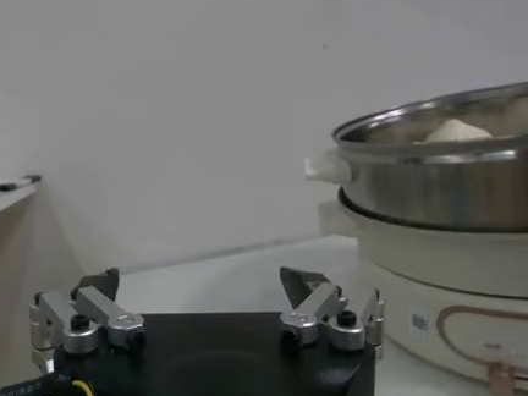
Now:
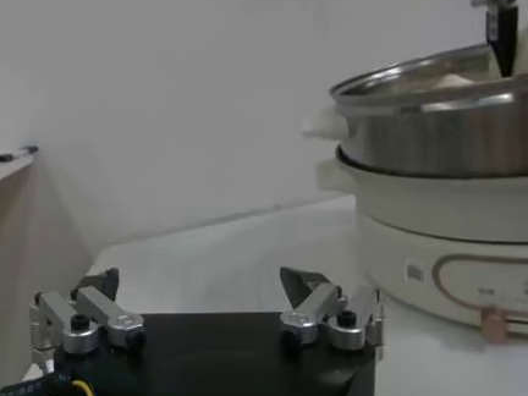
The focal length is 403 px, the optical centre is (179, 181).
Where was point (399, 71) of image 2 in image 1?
[401, 113]
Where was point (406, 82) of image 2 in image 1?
[408, 123]
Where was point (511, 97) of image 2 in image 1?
[514, 154]
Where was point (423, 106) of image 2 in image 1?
[425, 158]
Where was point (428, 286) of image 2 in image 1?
[433, 337]
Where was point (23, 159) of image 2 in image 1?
[26, 188]
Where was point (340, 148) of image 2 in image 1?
[342, 191]
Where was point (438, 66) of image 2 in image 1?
[440, 109]
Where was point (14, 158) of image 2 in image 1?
[17, 187]
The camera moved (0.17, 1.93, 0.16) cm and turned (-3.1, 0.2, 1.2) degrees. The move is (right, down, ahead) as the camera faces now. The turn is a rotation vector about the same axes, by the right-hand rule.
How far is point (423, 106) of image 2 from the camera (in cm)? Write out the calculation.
Same point in image 1: (425, 158)
Lens distortion: small
With the camera's turn undone = (425, 158) rotated by (3.1, -0.2, -1.2) degrees = (424, 131)
Disparity in y = 131 − 106 = 25 px
Pixels from centre = 131 − 181 = -50 px
Depth = (focal length × move down − pixels from centre × move ahead) / disparity = (403 × 1.93 − (-50) × 0.16) / 25 = (777.79 − (-8)) / 25 = 785.79 / 25 = 31.4 cm
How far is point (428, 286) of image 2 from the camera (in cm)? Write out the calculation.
Same point in image 1: (433, 337)
Lens distortion: small
With the camera's turn undone = (433, 337) rotated by (3.1, -0.2, -1.2) degrees = (429, 307)
Disparity in y = 307 − 286 = 21 px
Pixels from centre = 307 − 181 = 126 px
Depth = (focal length × move down − pixels from centre × move ahead) / disparity = (403 × 1.93 − 126 × 0.16) / 21 = (777.79 − 20.16) / 21 = 757.63 / 21 = 36.1 cm
